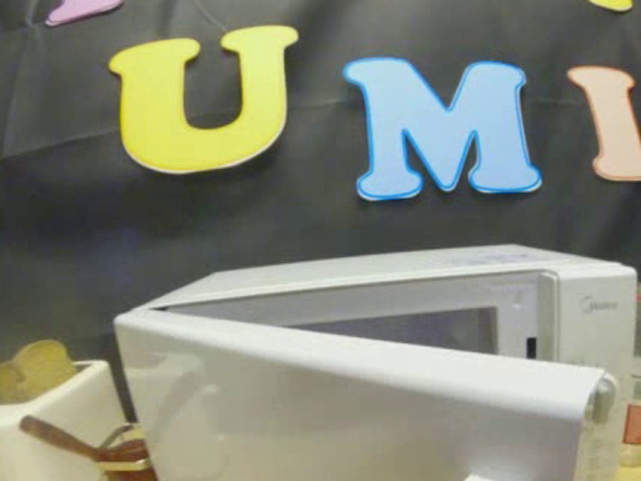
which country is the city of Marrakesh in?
Marrakesh is in Morocco.

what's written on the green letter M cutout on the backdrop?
The M is blue, not green.

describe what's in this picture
A white microwave sits in front of a black backdrop decorated with colourful cut-out letters, with a white container and a brown object to its left.

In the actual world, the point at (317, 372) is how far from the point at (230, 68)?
Close to 82.7 cm.

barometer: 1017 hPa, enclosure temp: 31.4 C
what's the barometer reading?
1017 hPa

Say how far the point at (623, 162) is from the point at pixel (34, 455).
Somewhere around 116.7 cm.

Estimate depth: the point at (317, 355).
The depth is 18.2 cm.

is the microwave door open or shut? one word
Open

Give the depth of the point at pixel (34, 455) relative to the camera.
Somewhere near 38.7 cm.

